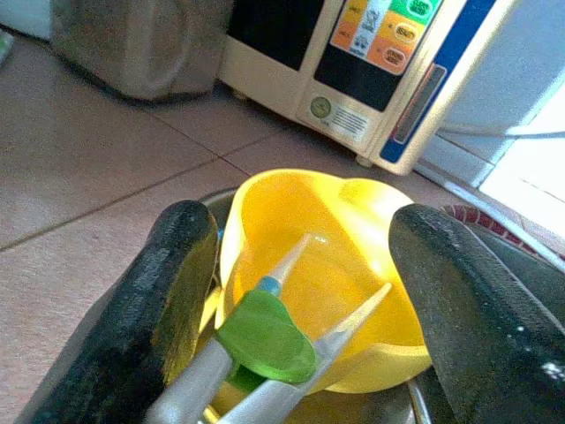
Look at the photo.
<question>I need to know which is nearer the camera, the green clip @ (265, 339) or the spot at pixel (410, 170).</question>
<answer>green clip @ (265, 339)</answer>
<question>camera-to-spot at pixel (117, 170) minus camera-to-spot at pixel (174, 304)? I need it in cm. Just the number.</question>
<answer>15.9</answer>
<question>Which has the larger depth value, the spot at pixel (374, 49) or the spot at pixel (48, 253)?</question>
<answer>spot at pixel (374, 49)</answer>
